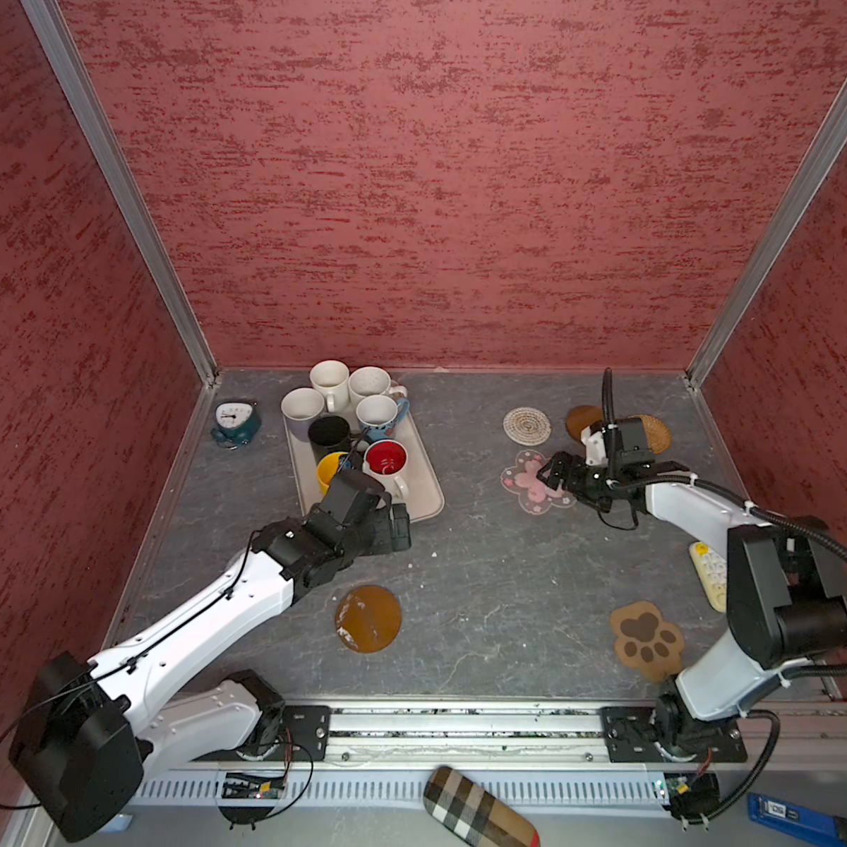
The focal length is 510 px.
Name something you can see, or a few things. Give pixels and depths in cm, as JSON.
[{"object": "white woven round coaster", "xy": [528, 427], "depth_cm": 112.9}, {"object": "white mug", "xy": [365, 382], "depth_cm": 113.2}, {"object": "white mug", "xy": [331, 377], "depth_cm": 112.4}, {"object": "white mug", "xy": [301, 405], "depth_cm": 107.8}]
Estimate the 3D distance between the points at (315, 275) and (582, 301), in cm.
57.3
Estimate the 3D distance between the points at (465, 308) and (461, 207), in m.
0.24
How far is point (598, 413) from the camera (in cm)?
115.6
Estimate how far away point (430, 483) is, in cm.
103.8
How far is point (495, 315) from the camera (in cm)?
113.8
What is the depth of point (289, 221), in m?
0.97
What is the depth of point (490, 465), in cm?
107.2
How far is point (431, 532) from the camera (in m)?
0.97
